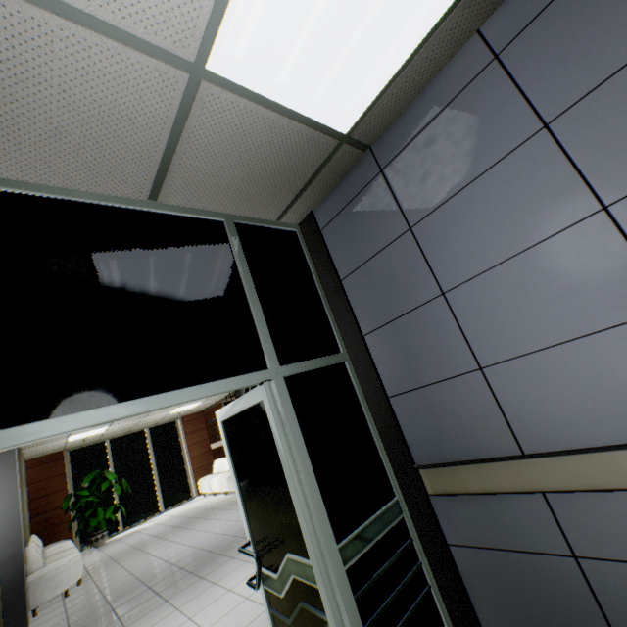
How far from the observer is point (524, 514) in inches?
66.7

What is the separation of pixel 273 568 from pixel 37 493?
41.3ft

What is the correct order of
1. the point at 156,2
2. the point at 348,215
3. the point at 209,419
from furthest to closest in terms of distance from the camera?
the point at 209,419
the point at 348,215
the point at 156,2

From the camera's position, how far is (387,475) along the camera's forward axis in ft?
7.45

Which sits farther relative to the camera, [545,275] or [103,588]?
[103,588]

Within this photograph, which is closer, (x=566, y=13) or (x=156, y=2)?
(x=156, y=2)

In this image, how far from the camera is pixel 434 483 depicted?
2006mm

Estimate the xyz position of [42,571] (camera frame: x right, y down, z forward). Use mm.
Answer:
(-5140, 4899, 5949)

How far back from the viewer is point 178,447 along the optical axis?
13383 millimetres

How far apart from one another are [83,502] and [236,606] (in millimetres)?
9420

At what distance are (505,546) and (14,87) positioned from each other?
3229 millimetres

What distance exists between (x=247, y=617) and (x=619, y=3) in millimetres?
5214

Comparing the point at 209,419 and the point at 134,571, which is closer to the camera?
the point at 134,571

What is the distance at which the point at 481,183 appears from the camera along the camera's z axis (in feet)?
5.70

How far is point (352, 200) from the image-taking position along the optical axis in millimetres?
2412

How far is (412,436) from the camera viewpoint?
85.3 inches

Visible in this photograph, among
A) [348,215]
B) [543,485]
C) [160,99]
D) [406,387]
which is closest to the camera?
[160,99]

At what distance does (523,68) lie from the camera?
156 centimetres

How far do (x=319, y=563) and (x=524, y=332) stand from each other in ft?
5.37

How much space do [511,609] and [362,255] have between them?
7.63 ft

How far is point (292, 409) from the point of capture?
2000mm

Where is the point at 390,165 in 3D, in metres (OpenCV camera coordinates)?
(0.53, -1.02, 2.15)

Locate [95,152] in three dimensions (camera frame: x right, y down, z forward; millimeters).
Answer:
(-1117, -826, 1606)
